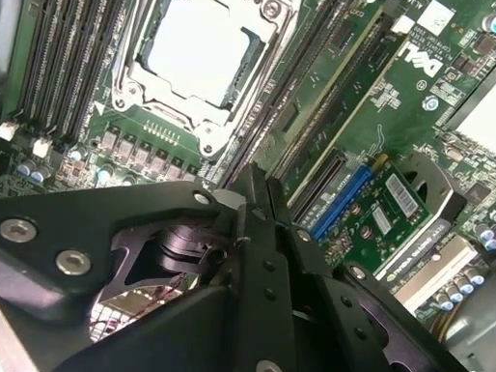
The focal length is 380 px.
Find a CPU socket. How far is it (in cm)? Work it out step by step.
Position in the image: (204, 44)
Edge pixels: (125, 30), (272, 74)
Apparent size = sqrt((272 - 125)^2 + (74 - 30)^2) = 153 px
True size: about 7.9 cm
Depth = focal length * true size / apparent size = 380 * 7.9 / 153 = 19.6 cm
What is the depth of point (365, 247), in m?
0.190
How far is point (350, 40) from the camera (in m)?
0.187
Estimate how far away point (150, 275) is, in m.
0.107
